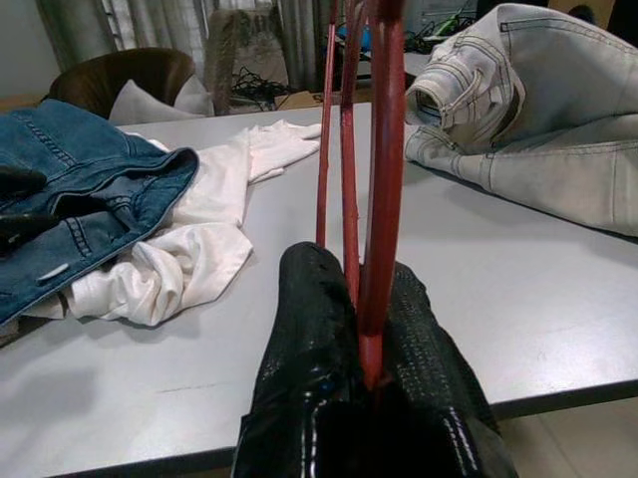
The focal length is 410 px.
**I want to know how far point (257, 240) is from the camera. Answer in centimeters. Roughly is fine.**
38 cm.

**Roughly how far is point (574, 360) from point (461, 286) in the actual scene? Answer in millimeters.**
89 mm.

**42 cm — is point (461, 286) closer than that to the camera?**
Yep.

